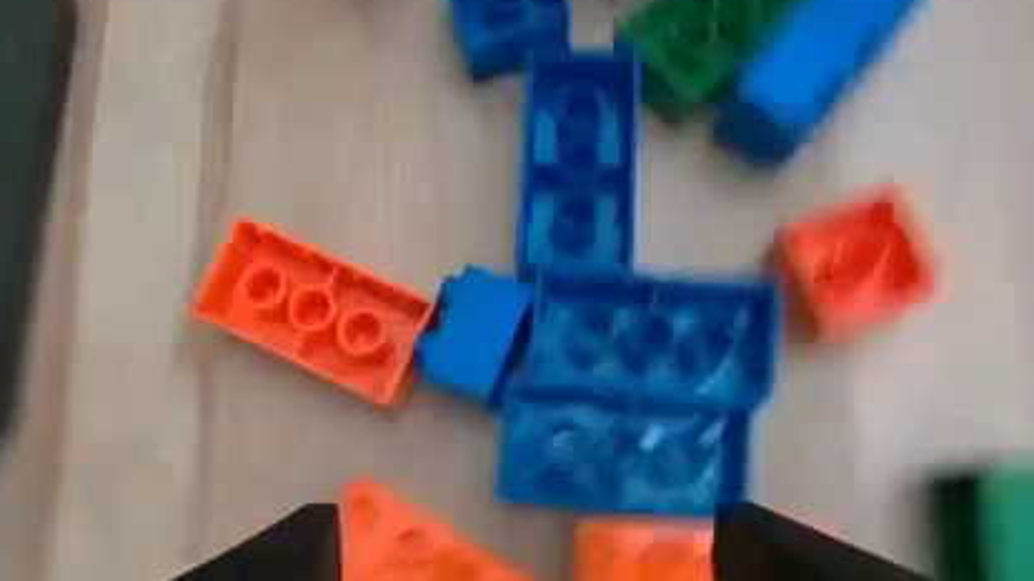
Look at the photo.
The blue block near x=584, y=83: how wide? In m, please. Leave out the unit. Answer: 0.031
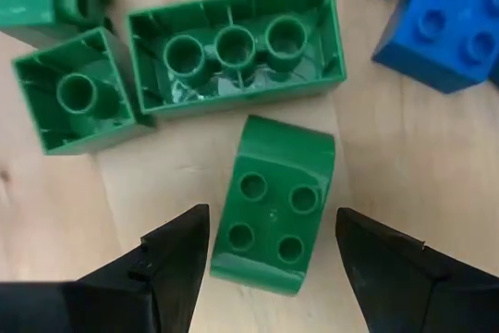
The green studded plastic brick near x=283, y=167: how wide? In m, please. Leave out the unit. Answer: 0.032
